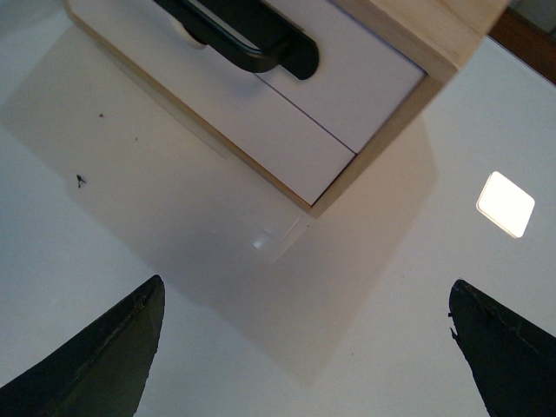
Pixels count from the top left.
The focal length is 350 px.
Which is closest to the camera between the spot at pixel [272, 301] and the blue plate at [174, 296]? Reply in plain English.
I don't see any blue plate in this image.
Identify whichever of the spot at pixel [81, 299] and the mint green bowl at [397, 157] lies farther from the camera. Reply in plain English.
I don't see the mint green bowl anywhere in the frame.
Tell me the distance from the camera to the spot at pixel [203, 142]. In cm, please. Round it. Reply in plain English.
From where the picture was taken, the spot at pixel [203, 142] is about 36 cm away.
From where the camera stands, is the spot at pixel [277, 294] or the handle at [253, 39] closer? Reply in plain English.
Of the two, the spot at pixel [277, 294] and the handle at [253, 39], the one nearest the camera is the handle at [253, 39].
